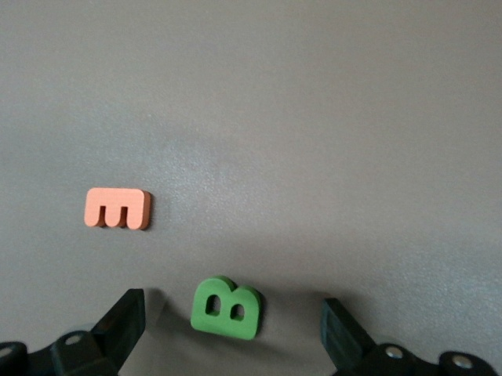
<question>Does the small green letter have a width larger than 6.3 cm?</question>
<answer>No.</answer>
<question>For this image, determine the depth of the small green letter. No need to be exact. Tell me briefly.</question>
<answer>Approximately 14 cm.</answer>
